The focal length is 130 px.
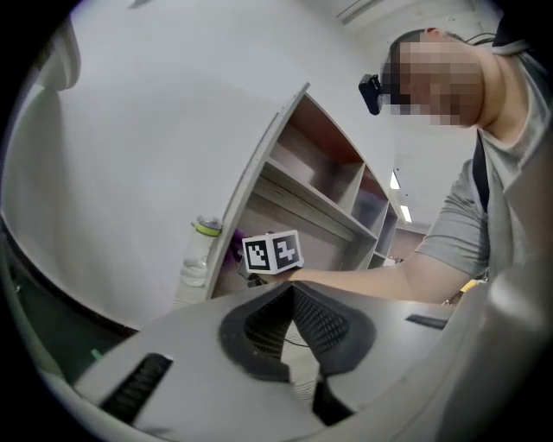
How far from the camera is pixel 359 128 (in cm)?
55.9

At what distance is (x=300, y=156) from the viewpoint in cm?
41.9

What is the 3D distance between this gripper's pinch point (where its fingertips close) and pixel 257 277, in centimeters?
16.8

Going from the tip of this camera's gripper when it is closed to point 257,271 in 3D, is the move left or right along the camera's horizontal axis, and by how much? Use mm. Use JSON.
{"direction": "left", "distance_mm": 49}

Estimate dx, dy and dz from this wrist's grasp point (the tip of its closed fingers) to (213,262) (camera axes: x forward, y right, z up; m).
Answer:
(0.141, -0.150, -0.038)

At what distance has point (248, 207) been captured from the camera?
36.7 cm

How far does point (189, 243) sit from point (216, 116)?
1.158 ft

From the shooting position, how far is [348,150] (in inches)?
14.98

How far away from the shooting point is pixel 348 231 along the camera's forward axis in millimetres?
590

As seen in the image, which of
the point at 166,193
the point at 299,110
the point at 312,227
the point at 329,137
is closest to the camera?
the point at 166,193

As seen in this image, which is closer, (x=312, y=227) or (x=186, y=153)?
(x=186, y=153)

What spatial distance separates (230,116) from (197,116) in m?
0.091

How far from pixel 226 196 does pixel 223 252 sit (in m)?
0.167

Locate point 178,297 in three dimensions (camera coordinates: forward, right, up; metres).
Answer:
(0.218, -0.226, -0.174)

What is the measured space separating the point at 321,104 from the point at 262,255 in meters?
0.619

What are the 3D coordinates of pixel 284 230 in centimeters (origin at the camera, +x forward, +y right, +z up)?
(43.9, 1.3, -4.1)

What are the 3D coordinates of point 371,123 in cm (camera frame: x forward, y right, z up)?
(61.9, 58.0, 60.8)

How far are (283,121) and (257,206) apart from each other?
0.234 meters

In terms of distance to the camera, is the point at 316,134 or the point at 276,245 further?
the point at 316,134

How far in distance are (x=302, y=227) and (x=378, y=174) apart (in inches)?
26.81

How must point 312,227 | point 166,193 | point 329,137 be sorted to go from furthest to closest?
1. point 312,227
2. point 329,137
3. point 166,193

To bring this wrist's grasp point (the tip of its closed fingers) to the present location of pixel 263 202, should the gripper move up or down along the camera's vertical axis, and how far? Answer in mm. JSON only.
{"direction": "up", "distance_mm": 103}

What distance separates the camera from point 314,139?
1.336 feet

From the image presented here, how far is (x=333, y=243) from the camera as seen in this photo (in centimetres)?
57.8

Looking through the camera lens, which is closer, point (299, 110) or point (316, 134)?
point (299, 110)

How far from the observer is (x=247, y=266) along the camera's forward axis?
0.736 feet

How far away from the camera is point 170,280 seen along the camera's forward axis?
28.8 cm
